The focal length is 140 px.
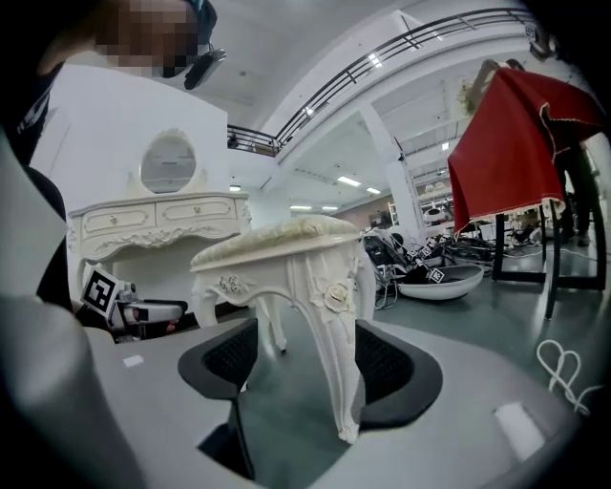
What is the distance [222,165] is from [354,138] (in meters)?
2.719

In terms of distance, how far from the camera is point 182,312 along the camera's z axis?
18.3 cm

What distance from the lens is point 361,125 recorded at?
6.828 feet

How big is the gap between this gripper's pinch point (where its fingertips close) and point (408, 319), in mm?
590

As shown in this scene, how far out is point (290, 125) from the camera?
118.84 inches

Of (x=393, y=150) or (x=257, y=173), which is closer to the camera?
(x=393, y=150)

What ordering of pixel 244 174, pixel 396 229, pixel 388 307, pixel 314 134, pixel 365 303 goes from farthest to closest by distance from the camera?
pixel 244 174, pixel 314 134, pixel 396 229, pixel 388 307, pixel 365 303

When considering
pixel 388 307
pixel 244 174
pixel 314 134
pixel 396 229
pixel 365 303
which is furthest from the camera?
pixel 244 174

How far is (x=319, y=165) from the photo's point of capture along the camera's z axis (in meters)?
3.536

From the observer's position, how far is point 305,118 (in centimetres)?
261.6

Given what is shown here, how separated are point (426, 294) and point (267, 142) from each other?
14.301 feet

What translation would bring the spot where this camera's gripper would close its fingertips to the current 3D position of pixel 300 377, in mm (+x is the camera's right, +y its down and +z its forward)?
(-8, 314, 220)

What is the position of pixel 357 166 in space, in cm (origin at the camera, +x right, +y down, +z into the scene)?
(151.7, -237.0, 374.9)

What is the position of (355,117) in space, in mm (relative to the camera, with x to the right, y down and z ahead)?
(828, -2148, 1834)

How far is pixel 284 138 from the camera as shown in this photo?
129.13 inches

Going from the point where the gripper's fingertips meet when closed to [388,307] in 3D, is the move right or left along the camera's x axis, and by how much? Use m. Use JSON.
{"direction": "right", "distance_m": 0.406}

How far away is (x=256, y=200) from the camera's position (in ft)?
13.126

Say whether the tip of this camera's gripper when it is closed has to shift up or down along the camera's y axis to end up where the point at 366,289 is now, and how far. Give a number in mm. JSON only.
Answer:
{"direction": "down", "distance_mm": 50}

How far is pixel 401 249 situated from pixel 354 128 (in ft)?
8.188

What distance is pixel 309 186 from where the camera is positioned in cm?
455.7

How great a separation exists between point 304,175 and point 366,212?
3.203 metres

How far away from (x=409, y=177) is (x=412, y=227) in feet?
2.256

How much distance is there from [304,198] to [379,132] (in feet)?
12.997

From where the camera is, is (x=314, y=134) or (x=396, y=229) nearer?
(x=396, y=229)

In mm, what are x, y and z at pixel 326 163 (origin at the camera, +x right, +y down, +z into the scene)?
(566, -2217, 3465)

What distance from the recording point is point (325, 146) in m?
2.594

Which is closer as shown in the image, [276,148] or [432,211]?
[432,211]
